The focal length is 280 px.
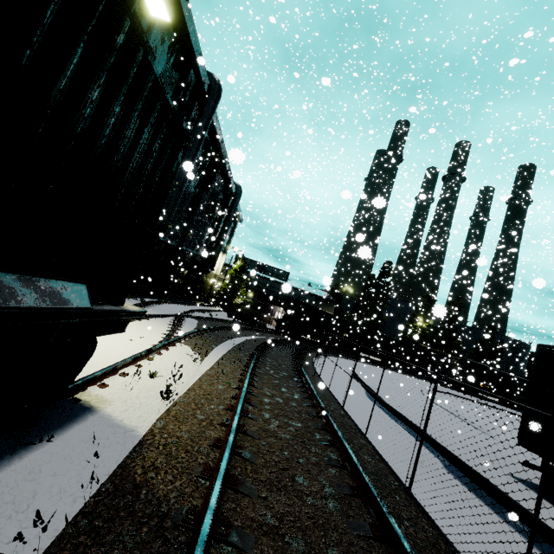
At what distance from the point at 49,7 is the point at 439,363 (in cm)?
5447

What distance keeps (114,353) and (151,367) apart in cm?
90

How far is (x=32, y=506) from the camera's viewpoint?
7.27ft

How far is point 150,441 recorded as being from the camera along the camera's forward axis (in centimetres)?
371

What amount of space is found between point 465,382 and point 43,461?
51233 millimetres

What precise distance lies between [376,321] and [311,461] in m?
54.8

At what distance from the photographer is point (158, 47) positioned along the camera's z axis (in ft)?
48.2

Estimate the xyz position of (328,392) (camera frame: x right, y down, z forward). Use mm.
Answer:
(1929, 4328, 10375)

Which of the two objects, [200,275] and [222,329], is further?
[200,275]

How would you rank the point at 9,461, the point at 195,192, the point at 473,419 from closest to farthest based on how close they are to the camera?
1. the point at 9,461
2. the point at 473,419
3. the point at 195,192

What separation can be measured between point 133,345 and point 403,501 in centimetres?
675

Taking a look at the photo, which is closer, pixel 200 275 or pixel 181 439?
pixel 181 439

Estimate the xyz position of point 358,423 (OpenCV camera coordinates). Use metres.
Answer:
(2.36, 4.24, 8.00)

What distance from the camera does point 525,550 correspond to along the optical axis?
196 inches

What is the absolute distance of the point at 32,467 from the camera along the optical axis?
8.26 ft

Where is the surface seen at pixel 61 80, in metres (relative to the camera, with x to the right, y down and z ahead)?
(-1.56, -1.42, 2.00)

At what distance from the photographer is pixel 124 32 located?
7.86ft

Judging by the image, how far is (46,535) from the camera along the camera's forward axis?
81.4 inches

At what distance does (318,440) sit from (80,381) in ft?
13.9

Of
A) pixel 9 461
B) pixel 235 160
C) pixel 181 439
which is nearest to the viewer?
pixel 235 160

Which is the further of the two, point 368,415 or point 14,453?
point 368,415

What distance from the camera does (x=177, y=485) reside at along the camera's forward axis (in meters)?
2.95

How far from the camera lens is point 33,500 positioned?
2.26 metres
